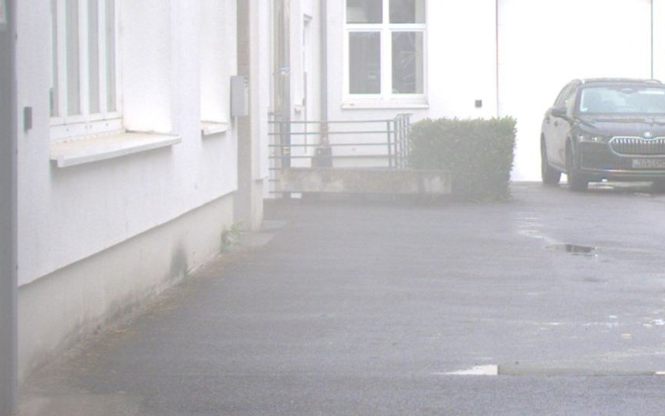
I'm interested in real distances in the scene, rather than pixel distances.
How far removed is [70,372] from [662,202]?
18.8 m

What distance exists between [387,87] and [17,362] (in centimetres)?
2986

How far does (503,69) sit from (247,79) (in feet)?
65.7

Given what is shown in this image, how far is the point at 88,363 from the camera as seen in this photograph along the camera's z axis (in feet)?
42.8

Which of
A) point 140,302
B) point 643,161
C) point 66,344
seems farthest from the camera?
point 643,161

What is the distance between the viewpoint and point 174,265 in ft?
55.5

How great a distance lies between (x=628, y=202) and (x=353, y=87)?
1104cm

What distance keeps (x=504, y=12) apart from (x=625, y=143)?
287 inches

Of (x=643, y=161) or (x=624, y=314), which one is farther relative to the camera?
(x=643, y=161)

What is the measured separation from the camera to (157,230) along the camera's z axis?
15808mm

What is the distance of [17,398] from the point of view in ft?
38.3

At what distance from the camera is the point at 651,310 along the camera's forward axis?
16.6 metres

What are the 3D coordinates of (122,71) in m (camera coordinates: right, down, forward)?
(-1.31, -0.84, 16.60)

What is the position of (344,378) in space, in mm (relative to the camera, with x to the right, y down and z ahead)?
(58, 788, 12435)

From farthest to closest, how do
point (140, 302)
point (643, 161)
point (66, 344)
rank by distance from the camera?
1. point (643, 161)
2. point (140, 302)
3. point (66, 344)

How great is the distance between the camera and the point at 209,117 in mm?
18405

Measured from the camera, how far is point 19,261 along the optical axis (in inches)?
459

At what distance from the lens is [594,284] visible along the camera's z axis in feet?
61.5

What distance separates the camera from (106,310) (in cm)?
1408

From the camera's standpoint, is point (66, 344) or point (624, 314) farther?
point (624, 314)

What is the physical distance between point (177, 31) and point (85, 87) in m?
2.36

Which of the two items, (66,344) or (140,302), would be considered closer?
(66,344)

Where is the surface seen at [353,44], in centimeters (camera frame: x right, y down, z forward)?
(32, -250, 4093)
